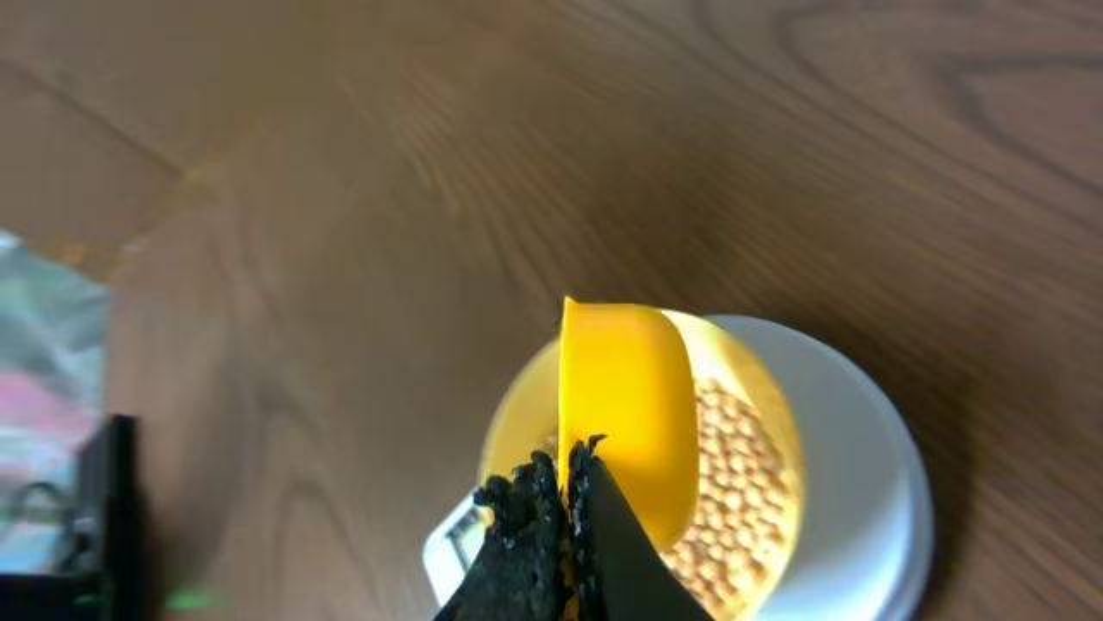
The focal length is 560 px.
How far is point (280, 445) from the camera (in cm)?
43.2
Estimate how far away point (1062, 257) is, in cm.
22.8
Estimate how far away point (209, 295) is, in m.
0.609
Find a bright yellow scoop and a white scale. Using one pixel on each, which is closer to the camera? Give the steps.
Bright yellow scoop: pixel (626, 378), depth ≈ 12.0 cm
White scale: pixel (859, 563), depth ≈ 18.6 cm
Comparison: 12.0 < 18.6
Answer: bright yellow scoop
